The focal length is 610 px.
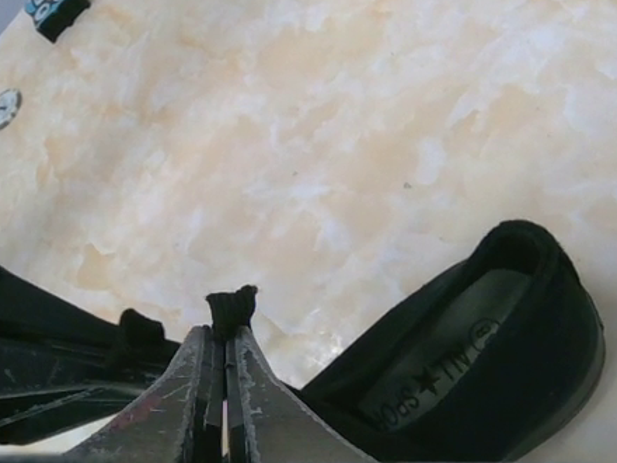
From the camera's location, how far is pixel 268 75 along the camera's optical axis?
36.7 centimetres

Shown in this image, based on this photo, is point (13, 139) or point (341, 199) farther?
point (13, 139)

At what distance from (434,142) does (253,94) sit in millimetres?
123

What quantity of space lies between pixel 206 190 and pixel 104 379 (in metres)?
0.19

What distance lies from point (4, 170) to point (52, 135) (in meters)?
0.05

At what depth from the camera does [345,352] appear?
0.23 meters

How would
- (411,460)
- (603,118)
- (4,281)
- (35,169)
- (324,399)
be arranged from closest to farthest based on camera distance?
1. (4,281)
2. (411,460)
3. (324,399)
4. (603,118)
5. (35,169)

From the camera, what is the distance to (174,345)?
0.19m

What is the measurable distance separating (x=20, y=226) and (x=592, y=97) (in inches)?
14.51

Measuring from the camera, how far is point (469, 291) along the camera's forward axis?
0.666ft

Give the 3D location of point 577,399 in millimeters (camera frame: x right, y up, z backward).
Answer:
(88, -56, -209)

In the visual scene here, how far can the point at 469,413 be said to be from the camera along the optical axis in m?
0.19

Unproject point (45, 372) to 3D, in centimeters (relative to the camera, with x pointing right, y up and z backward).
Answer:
(-7.5, -4.0, -16.4)

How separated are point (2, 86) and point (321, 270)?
0.39m

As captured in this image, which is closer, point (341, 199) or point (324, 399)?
point (324, 399)

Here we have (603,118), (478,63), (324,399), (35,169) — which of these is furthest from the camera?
(35,169)

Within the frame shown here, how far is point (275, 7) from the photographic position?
1.277 feet

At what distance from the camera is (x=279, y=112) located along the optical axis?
1.152 feet

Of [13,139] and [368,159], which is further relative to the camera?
[13,139]

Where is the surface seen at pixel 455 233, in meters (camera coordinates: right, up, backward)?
(0.063, -0.001, -0.274)

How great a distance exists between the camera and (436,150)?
29.5cm

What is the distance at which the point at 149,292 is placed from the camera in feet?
1.12

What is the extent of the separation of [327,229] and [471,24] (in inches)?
4.90
